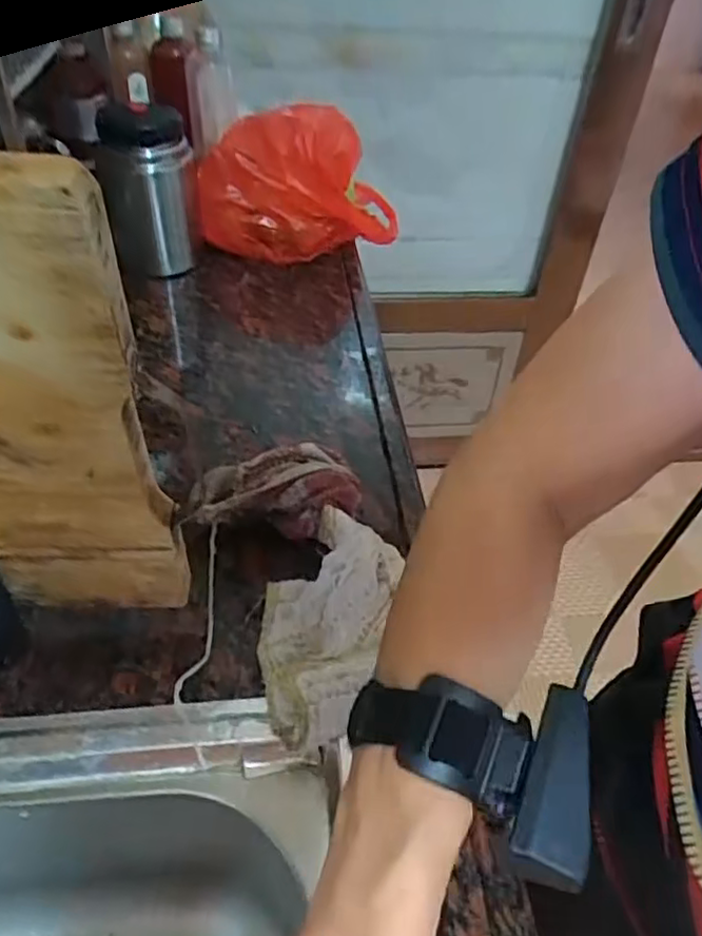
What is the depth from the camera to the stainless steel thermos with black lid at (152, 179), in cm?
85.1
